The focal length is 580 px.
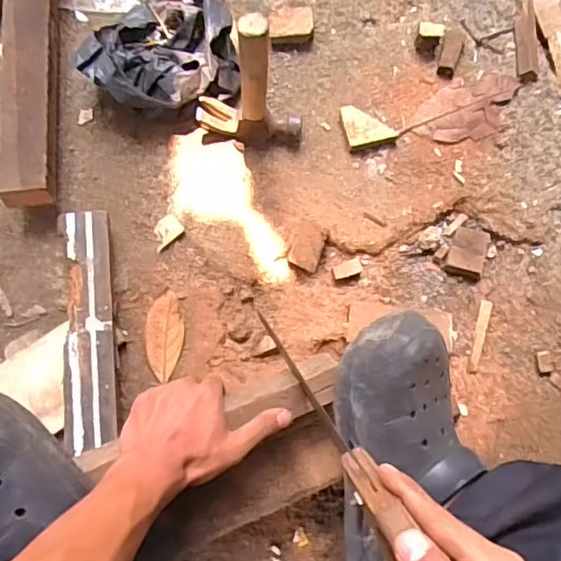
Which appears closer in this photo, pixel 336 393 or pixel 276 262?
pixel 336 393

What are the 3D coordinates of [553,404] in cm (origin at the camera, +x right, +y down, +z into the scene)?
(31.2, 14.2, 66.5)

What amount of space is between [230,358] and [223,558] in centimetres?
21.9

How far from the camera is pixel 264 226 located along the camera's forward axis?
0.711 meters

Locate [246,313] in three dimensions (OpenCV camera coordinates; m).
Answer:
(-0.041, 0.040, 0.705)

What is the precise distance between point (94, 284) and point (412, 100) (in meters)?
0.458

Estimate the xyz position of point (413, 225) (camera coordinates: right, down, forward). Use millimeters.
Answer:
(164, -68, 719)

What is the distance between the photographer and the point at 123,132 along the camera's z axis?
0.742m

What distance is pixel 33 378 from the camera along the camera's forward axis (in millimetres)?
645

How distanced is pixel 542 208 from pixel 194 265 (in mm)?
432

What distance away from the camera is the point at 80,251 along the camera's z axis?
2.155ft

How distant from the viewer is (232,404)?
21.06 inches

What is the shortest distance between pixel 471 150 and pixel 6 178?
55.8 cm

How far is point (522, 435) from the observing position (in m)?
0.659

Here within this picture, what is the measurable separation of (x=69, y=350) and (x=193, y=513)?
22.2cm

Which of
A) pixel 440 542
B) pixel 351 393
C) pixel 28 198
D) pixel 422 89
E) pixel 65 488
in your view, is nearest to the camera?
pixel 440 542

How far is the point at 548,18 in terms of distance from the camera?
0.772 m

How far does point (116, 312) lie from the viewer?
0.685 meters

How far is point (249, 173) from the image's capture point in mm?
722

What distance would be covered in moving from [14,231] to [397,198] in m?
0.470

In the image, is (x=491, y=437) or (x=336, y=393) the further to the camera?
(x=491, y=437)

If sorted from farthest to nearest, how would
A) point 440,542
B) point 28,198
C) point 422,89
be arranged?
point 422,89
point 28,198
point 440,542

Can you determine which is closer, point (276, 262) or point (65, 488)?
point (65, 488)
